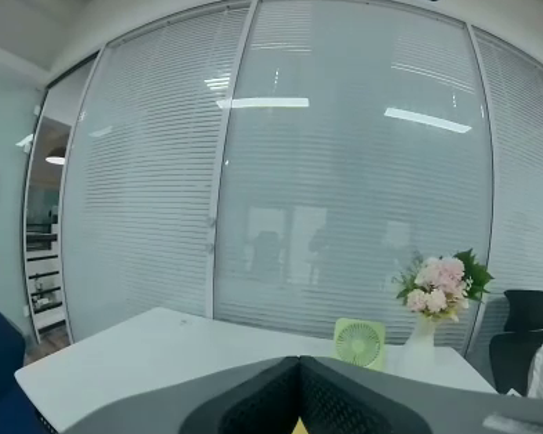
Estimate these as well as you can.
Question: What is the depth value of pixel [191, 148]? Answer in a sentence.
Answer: Looking through the camera, pixel [191, 148] is about 828 mm away.

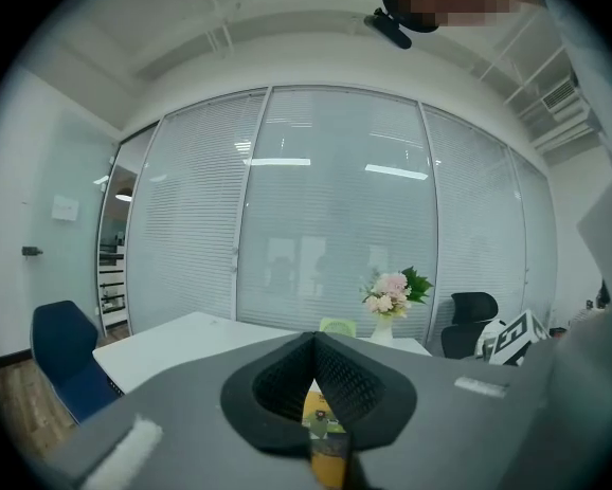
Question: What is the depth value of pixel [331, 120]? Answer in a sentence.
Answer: Looking through the camera, pixel [331, 120] is about 831 mm away.

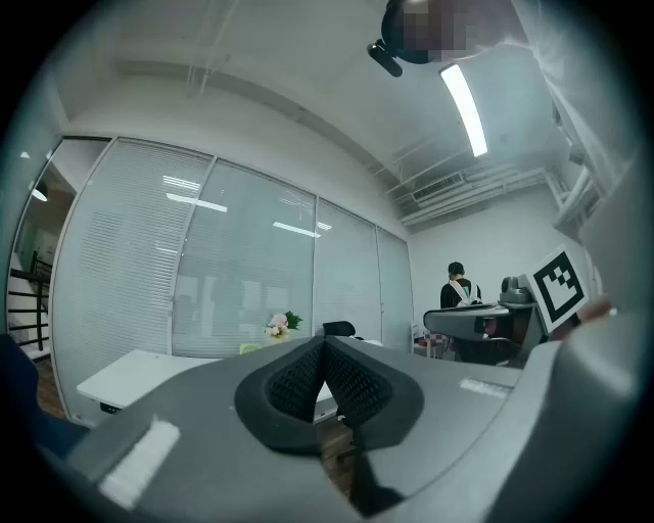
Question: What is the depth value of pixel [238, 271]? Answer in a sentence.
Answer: Looking through the camera, pixel [238, 271] is about 1030 mm away.

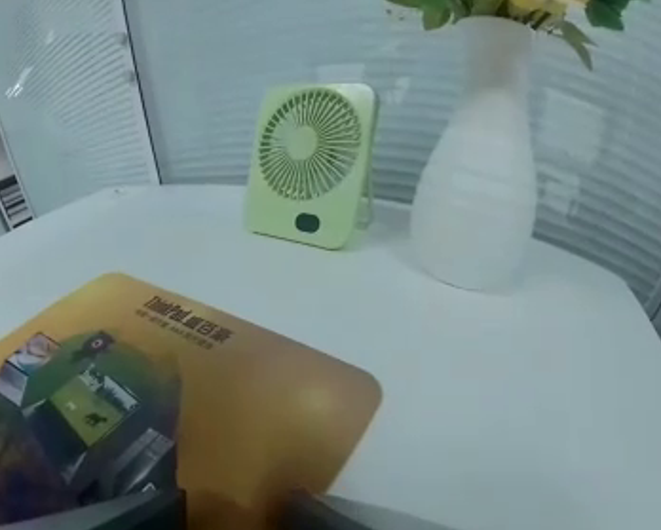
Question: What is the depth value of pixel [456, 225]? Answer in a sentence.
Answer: Looking through the camera, pixel [456, 225] is about 231 mm away.

